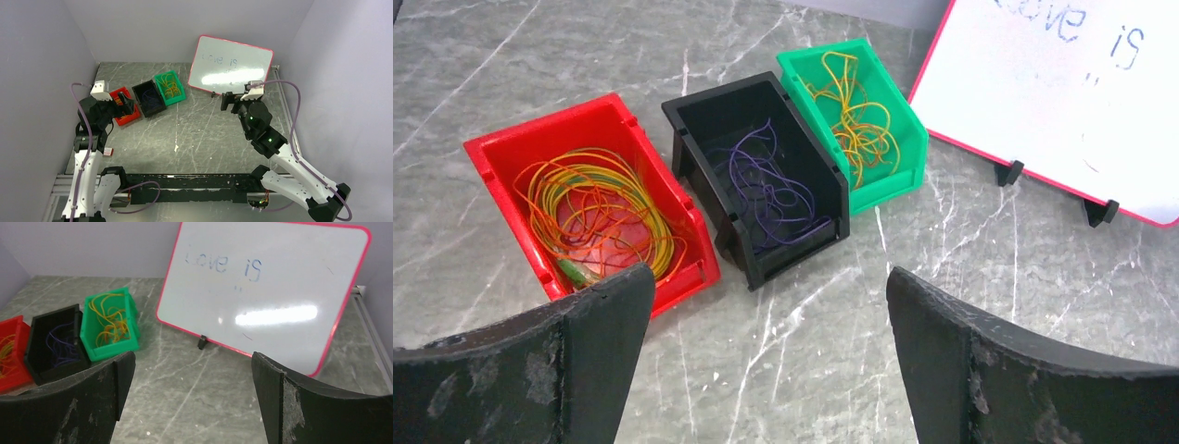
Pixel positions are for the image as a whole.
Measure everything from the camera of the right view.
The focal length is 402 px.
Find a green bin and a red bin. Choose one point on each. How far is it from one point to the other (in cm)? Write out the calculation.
Green bin: at (904, 134), depth ~ 44.8 cm
Red bin: at (490, 153), depth ~ 29.9 cm
Gap in the image plane ~ 36.0 cm
Depth gap = 44.8 - 29.9 = 14.9 cm
Straight-line distance = sqrt(gap in the image plane**2 + depth gap**2) = sqrt(36.0**2 + 14.9**2) = 39.0 cm
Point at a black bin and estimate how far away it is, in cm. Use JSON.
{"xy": [708, 102], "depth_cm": 37.4}
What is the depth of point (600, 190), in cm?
37.9
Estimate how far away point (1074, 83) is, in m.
0.509
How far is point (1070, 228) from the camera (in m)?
0.560
